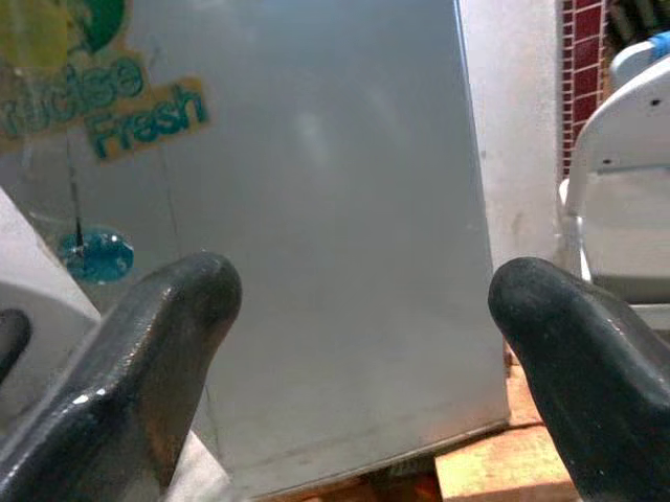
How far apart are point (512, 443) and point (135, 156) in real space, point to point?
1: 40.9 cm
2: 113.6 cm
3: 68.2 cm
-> 3
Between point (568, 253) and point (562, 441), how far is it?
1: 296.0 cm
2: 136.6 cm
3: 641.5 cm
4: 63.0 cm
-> 4
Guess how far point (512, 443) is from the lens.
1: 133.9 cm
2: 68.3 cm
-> 2
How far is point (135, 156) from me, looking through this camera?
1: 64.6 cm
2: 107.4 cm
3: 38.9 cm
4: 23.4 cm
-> 3
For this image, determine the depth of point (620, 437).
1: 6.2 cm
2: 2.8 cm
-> 1
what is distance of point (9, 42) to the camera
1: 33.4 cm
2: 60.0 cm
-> 1
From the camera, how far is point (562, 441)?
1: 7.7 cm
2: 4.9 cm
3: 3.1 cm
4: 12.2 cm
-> 1
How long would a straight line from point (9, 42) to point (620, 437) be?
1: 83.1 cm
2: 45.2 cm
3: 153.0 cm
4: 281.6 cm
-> 2
